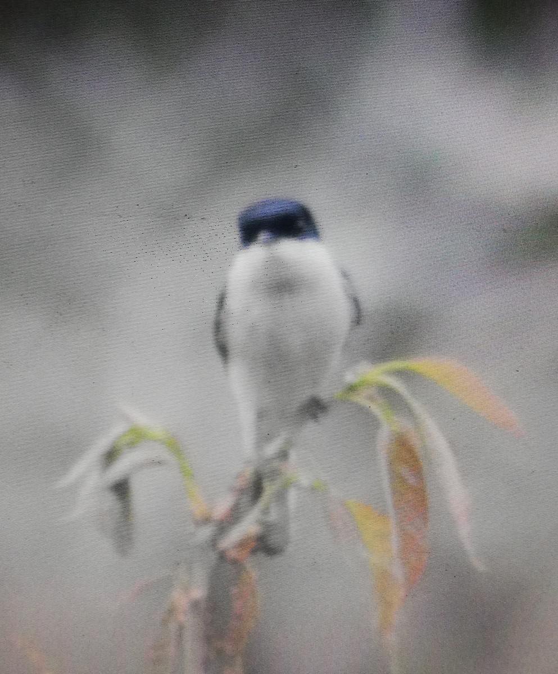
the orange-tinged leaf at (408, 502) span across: 1.1 centimetres
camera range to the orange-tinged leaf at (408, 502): 22.6 centimetres
